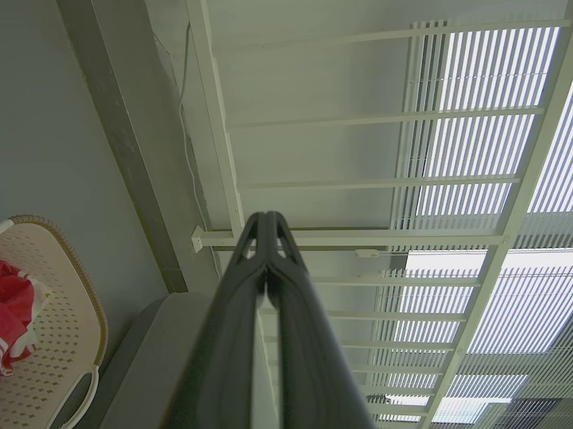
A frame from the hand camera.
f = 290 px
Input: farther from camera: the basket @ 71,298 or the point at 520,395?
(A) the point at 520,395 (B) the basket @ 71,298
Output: A
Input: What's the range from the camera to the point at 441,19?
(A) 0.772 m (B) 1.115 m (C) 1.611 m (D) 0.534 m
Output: A
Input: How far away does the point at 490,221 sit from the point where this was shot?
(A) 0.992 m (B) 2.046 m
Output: A
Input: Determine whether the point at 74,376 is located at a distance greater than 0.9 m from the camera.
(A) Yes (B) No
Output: B
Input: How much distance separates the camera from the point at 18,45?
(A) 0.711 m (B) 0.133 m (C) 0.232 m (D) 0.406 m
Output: D
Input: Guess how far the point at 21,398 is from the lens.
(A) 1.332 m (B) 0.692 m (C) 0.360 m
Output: C
